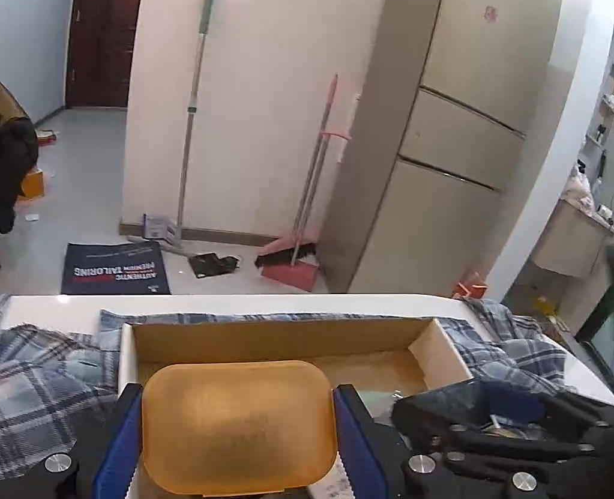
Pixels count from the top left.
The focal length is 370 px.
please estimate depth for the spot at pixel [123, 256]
1427 millimeters

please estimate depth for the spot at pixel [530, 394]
179 millimeters

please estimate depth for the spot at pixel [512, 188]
1544 millimeters

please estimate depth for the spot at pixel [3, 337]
184 millimeters

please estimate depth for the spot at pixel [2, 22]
1574 millimeters

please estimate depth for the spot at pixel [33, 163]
953 millimeters

